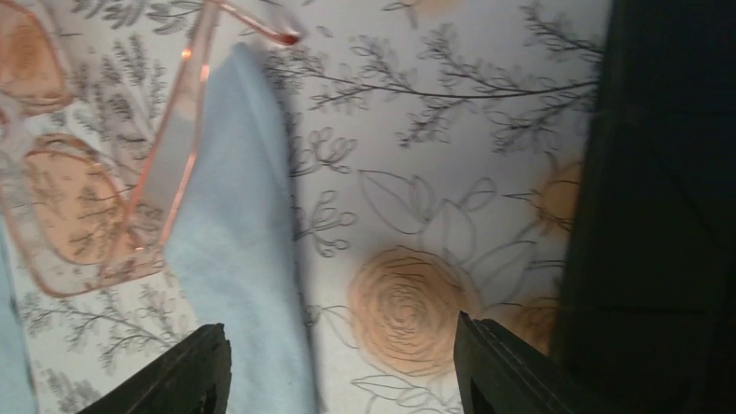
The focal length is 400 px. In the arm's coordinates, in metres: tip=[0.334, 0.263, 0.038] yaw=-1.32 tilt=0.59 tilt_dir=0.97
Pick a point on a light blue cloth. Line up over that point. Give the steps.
Light blue cloth: at (229, 250)
Where the gripper would land: (390, 313)
Error right in the picture: about -0.052 m
Error up in the picture: about 0.018 m
Picture right, in the arm's axes = (cos(yaw), sin(yaw)) = (cos(-1.32), sin(-1.32)) = (0.248, -0.969)
Picture up, in the arm's axes = (-sin(yaw), cos(yaw)) = (0.969, 0.248)
Move = error right * picture right + error up * picture up = -0.052 * (0.248, -0.969) + 0.018 * (0.969, 0.248) = (0.005, 0.055) m
Goal = tip + move = (0.334, 0.263) + (0.005, 0.055) = (0.339, 0.318) m
Length of the move = sqrt(0.005^2 + 0.055^2) = 0.055 m
Lined up before the move (within 0.02 m)? 0.055 >= 0.02, so no
